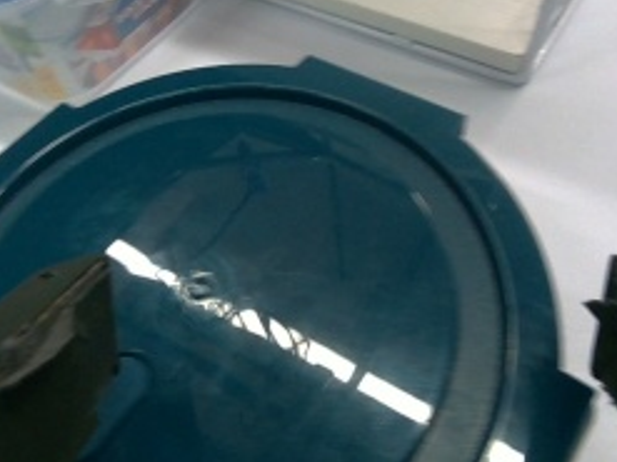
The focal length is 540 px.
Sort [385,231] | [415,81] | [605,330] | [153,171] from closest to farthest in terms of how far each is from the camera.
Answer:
[605,330] < [385,231] < [153,171] < [415,81]

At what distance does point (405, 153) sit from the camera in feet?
0.416

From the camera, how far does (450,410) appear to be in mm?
91

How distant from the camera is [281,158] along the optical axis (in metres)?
0.131

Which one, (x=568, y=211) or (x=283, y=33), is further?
(x=283, y=33)

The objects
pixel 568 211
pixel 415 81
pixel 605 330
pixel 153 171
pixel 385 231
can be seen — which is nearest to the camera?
pixel 605 330

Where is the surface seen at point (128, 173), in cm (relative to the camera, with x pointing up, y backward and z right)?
(1.4, -13.6, -4.5)

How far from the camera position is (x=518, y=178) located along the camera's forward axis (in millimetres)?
214

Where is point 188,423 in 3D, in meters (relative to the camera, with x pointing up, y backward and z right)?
(-0.033, -0.093, -0.021)

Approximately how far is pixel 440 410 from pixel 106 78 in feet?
0.761

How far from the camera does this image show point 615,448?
0.157 metres

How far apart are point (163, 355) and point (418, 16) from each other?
208 millimetres

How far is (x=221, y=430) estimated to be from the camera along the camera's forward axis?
9.2 cm

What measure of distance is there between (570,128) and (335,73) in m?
0.128

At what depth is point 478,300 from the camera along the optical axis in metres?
0.111

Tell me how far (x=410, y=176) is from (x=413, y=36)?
154 millimetres

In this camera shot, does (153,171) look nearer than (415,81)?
Yes

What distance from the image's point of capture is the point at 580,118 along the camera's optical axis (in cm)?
22.9

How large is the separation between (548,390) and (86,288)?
8.4 centimetres

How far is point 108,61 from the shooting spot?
25.6 cm

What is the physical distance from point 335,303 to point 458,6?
0.660 feet

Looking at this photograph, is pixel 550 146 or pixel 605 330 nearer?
pixel 605 330

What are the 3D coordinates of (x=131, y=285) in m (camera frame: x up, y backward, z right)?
(-0.011, -0.112, -0.037)
